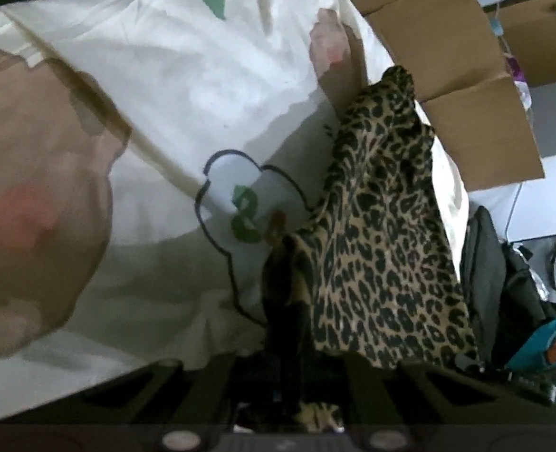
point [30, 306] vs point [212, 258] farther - Point [212, 258].
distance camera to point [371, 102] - 13.2 inches.
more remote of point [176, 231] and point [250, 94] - Point [250, 94].
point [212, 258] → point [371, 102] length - 9.3 inches.
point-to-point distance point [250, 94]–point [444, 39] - 18.8 inches.
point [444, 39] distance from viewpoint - 20.7 inches.
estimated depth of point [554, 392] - 11.7 inches.
